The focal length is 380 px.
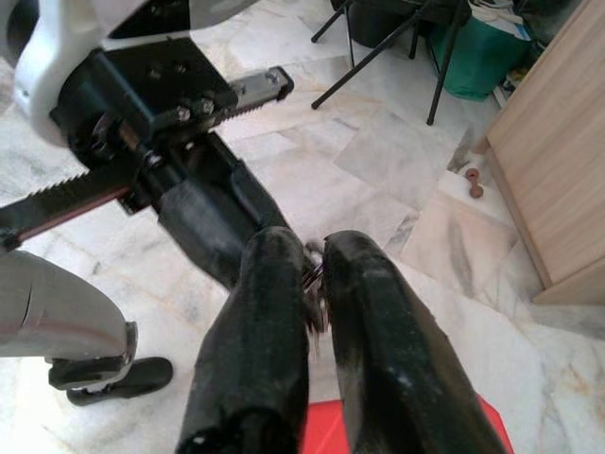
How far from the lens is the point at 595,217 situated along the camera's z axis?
0.85 metres

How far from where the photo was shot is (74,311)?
1.191 feet

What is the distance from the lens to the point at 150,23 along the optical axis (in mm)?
126

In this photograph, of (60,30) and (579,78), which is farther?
(579,78)

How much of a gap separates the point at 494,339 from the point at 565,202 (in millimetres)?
375

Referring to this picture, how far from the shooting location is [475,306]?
0.97 meters

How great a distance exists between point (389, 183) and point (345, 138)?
0.22 metres

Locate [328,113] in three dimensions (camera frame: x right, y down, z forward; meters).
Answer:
(0.088, -0.378, 1.303)

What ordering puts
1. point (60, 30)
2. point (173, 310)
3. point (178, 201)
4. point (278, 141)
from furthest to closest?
point (278, 141) > point (173, 310) > point (178, 201) > point (60, 30)

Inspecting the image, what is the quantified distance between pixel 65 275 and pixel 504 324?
3.184 feet

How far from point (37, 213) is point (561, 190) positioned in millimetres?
1095

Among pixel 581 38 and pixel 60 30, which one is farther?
pixel 581 38

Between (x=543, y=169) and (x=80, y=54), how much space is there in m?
1.13

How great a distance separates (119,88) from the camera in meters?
0.11

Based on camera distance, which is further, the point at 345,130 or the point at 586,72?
the point at 345,130

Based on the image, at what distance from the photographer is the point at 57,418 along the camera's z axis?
71.8 cm

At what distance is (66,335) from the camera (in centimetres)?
35.9

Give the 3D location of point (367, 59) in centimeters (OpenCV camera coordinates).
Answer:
(19.8, -50.6, 116.1)

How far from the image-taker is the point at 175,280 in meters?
0.91

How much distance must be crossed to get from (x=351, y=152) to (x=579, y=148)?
596mm

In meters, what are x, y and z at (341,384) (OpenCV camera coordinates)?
(0.008, 0.031, 0.074)

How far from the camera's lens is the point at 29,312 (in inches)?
12.21

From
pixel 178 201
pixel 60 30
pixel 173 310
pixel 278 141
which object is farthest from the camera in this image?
pixel 278 141
